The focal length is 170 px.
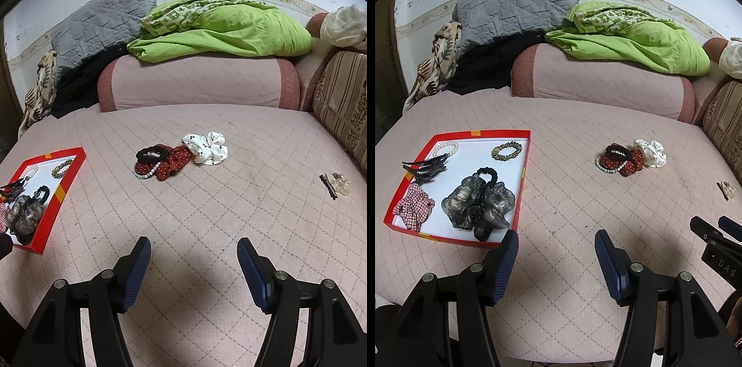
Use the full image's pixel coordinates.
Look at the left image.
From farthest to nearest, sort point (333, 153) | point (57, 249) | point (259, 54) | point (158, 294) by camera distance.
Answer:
point (259, 54), point (333, 153), point (57, 249), point (158, 294)

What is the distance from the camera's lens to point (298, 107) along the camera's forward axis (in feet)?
1.73

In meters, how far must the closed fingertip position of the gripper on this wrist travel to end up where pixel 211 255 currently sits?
0.09

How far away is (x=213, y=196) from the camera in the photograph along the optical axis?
268 millimetres

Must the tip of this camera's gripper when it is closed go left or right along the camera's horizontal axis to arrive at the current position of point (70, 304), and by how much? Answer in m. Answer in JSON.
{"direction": "left", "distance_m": 0.063}

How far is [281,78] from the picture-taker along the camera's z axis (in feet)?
1.53

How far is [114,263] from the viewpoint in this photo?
0.20 meters

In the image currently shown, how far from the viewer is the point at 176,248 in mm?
212

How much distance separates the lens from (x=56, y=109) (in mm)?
627

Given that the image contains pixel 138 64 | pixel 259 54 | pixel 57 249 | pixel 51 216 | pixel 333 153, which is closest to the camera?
pixel 57 249

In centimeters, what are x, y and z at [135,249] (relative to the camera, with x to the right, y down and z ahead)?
(-3.0, 4.0, 9.8)

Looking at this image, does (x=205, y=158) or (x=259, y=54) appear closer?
(x=205, y=158)

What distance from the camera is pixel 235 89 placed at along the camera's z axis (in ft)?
1.69

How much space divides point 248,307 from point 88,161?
41.2cm

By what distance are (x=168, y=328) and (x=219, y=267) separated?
0.320 feet

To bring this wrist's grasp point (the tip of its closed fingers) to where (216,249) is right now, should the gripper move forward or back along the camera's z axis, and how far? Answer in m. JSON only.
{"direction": "forward", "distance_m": 0.080}

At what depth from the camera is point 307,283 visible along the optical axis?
0.06 meters

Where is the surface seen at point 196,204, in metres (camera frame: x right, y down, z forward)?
(0.019, 0.032, 0.259)

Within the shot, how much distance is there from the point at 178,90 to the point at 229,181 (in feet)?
1.38

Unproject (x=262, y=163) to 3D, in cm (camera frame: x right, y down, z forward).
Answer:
(15.1, -4.0, 31.0)

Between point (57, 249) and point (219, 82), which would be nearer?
point (57, 249)

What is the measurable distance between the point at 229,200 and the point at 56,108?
2.936 feet

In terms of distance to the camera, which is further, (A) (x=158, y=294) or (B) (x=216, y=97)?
(B) (x=216, y=97)

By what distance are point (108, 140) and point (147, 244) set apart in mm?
379

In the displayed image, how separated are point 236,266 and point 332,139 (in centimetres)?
50.3

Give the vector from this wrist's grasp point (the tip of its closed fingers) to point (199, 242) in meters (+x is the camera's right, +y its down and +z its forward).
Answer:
(0.012, 0.032, 0.089)

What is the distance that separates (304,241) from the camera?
7.45 inches
